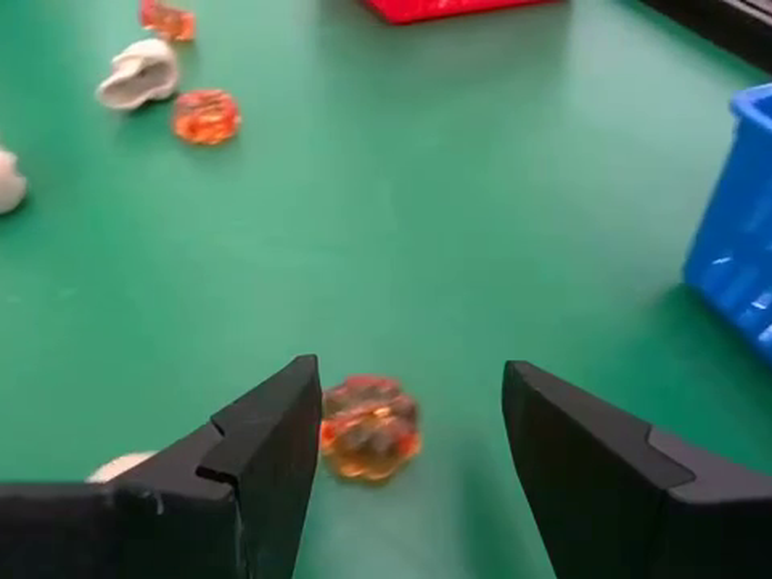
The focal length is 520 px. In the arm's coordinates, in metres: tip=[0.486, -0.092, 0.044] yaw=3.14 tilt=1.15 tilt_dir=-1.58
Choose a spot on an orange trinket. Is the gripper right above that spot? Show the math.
Orange trinket: pixel (369, 427)
Where the gripper would land: (411, 413)
Gap right in the picture ≈ -0.010 m
Gap up in the picture ≈ -0.004 m
Picture right, in the arm's axes = (cos(yaw), sin(yaw)) = (cos(3.14), sin(3.14)) = (-1.000, 0.002)
Picture up, in the arm's axes = (-sin(yaw), cos(yaw)) = (-0.002, -1.000)
Move = gap right × picture right + gap up × picture up = -0.010 × (-1.000, 0.002) + (-0.004) × (-0.002, -1.000) = (0.010, 0.004) m
Target = tip + move = (0.486, -0.092) + (0.010, 0.004) = (0.496, -0.088) m
Length of the move = √(0.010² + 0.004²) = 0.011 m
Lined up (within 0.02 m)? 0.011 < 0.02, so yes
